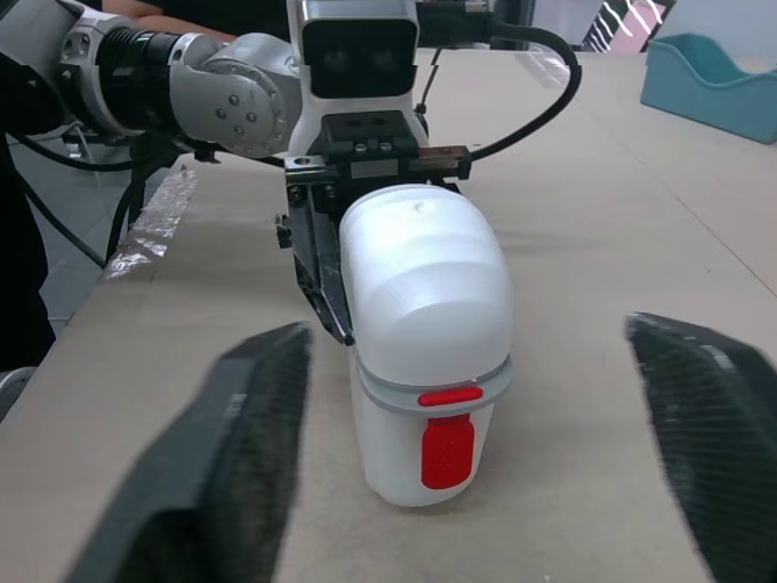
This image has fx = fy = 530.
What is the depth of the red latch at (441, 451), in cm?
16.0
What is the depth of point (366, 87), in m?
0.207
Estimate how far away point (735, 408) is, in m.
0.070
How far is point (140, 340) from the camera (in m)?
0.252
